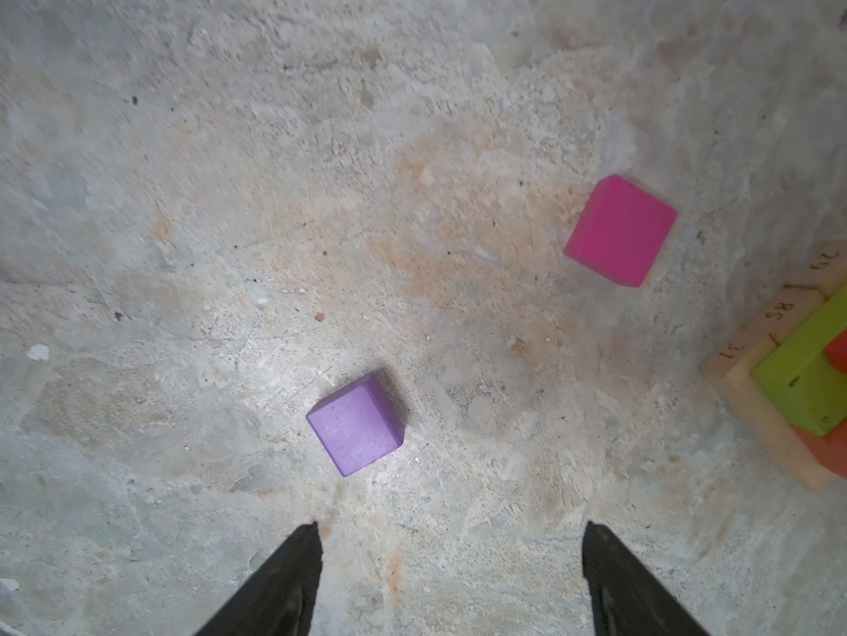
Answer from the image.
Say the pink block at 624,223 is blown rightward. Does it drift toward the edge or the middle of the image?
Answer: The edge.
If you walked around to the far side and faced the camera, would the tan block at 839,259 be on your right or left relative to the pink block at 624,223?
Answer: Left.
If the image is read out row by row starting from the top, is the small purple wooden cube at 356,422 reached before the tan block at 839,259?
Answer: No.
After applying np.flipud to the image, which would appear lower, the tan block at 839,259 or the small purple wooden cube at 356,422?
Answer: The tan block.
